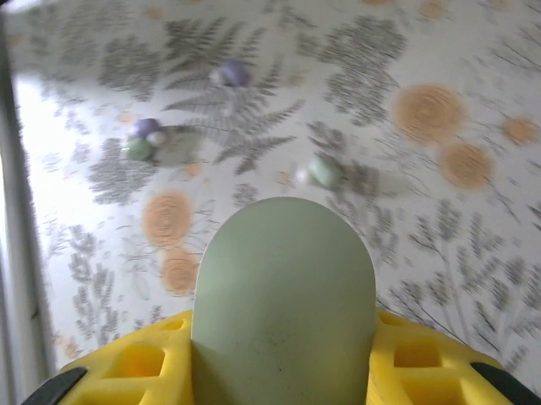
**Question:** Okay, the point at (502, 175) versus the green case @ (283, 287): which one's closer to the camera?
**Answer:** The green case @ (283, 287).

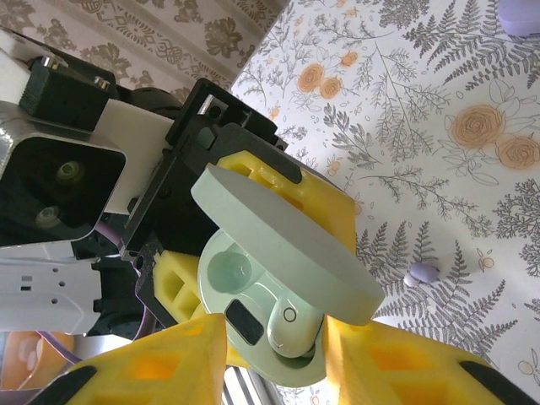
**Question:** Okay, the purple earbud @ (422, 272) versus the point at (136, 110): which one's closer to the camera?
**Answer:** The point at (136, 110).

